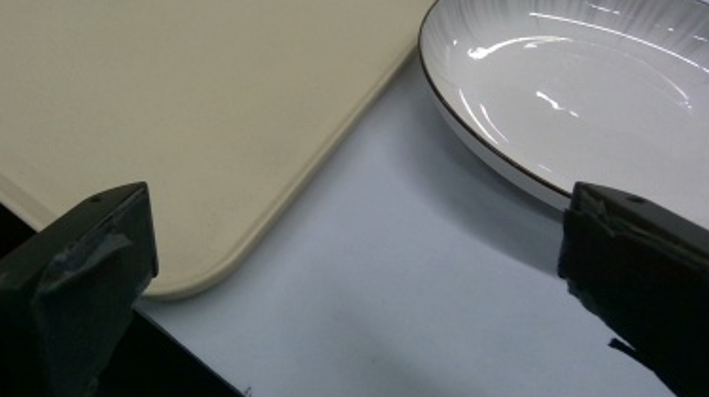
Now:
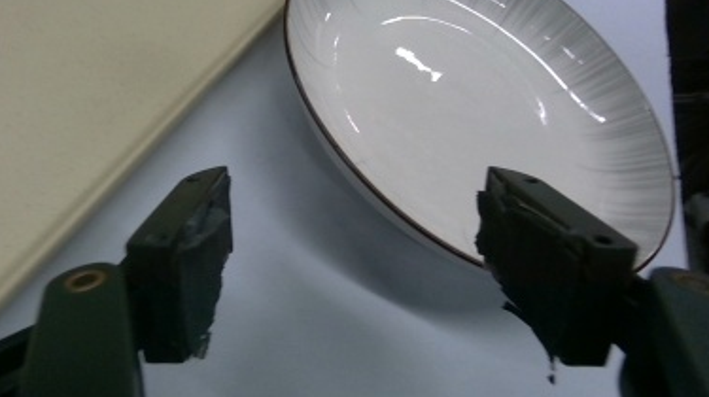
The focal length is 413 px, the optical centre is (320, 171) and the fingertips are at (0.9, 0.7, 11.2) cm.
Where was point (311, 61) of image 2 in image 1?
[445, 84]
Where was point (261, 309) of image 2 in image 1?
[423, 273]
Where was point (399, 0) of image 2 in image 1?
[515, 29]
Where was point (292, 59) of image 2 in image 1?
[431, 81]
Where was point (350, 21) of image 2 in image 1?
[473, 51]
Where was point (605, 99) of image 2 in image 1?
out of view
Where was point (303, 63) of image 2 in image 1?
[440, 84]
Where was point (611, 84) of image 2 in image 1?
out of view
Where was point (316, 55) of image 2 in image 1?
[449, 80]
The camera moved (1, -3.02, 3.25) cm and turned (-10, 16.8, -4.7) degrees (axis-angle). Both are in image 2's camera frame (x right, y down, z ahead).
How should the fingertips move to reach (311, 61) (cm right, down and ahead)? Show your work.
Match in image 1: (445, 84)
Lens distortion: small
Corrected for the turn = (445, 84) rotated by (10, -16.8, 4.7) degrees = (333, 17)
Disparity in y = 17 - 61 = -44 px
Pixels from centre = 17 - 171 = -154 px
Depth = (focal length · move down - pixels from centre · move ahead) / disparity = (413 · (-3.02) - (-154) · 3.25) / (-44) = (-1247.26 - (-500.5)) / (-44) = -746.76 / (-44) = 17.0 cm
Right of the camera = (x - centre x) · depth / focal length = (311 - 320) · 17.0 / 413 = -0.4 cm
Down from the camera = (y - centre y) · depth / focal length = (61 - 171) · 17.0 / 413 = -4.5 cm
Offset = (right, down, depth) - fingertips = (-0.4, -4.5, 17.0) - (0.9, 0.7, 11.2) = (-1.3, -5.2, 5.8) cm
If I closed now, would that point be between the fingertips? no
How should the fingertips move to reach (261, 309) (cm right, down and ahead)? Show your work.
Match in image 1: (423, 273)
Lens distortion: small
Corrected for the turn = (423, 273) rotated by (10, -16.8, 4.7) degrees = (293, 200)
Disparity in y = 200 - 309 = -109 px
Pixels from centre = 200 - 171 = 29 px
Depth = (focal length · move down - pixels from centre · move ahead) / disparity = (413 · (-3.02) - 29 · 3.25) / (-109) = (-1247.26 - 94.25) / (-109) = -1341.51 / (-109) = 12.3 cm
Right of the camera = (x - centre x) · depth / focal length = (261 - 320) · 12.3 / 413 = -1.8 cm
Down from the camera = (y - centre y) · depth / focal length = (309 - 171) · 12.3 / 413 = 4.1 cm
Offset = (right, down, depth) - fingertips = (-1.8, 4.1, 12.3) - (0.9, 0.7, 11.2) = (-2.7, 3.4, 1.1) cm
If I closed now, would that point be between the fingertips? no
